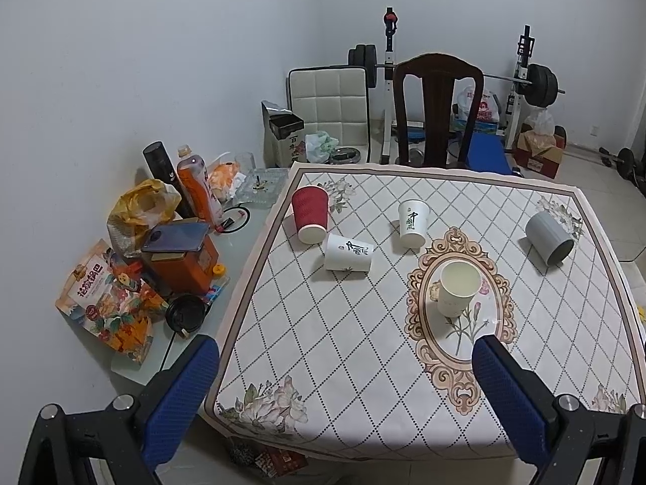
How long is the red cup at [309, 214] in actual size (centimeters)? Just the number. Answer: 13.0
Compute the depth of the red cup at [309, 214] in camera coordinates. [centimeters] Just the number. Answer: 63.1
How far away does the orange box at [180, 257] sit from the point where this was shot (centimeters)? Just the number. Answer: 50.3
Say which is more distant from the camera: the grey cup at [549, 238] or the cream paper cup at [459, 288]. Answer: grey cup
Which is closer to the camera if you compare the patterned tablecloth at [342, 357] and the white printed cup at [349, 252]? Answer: patterned tablecloth
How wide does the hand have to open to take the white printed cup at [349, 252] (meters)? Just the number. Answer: 0.061
